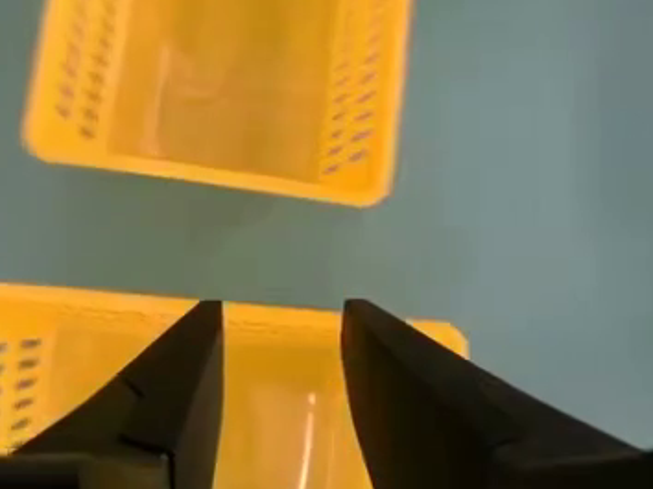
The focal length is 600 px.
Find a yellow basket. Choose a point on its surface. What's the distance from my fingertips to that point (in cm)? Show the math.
Where the fingertips would meet: at (297, 334), depth ≈ 10.9 cm
Yellow basket: at (220, 61), depth ≈ 24.3 cm
Ahead = object depth - fingertip depth = 24.3 - 10.9 = 13.4 cm
Right of the fingertips ≈ -1.8 cm
Down from the fingertips ≈ -8.7 cm
Distance = √(ahead² + right² + down²) = √(13.4² + (-1.8)² + (-8.7)²) = 16.1 cm
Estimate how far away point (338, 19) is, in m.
0.246
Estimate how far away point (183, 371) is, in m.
0.077
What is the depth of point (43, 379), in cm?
21.4
